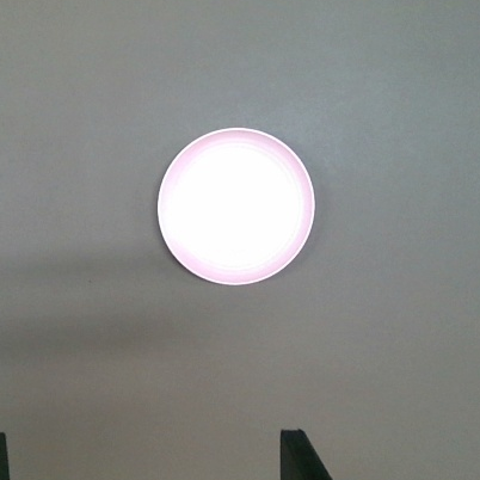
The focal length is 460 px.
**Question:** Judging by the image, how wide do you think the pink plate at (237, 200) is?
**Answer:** 19.5 cm wide.

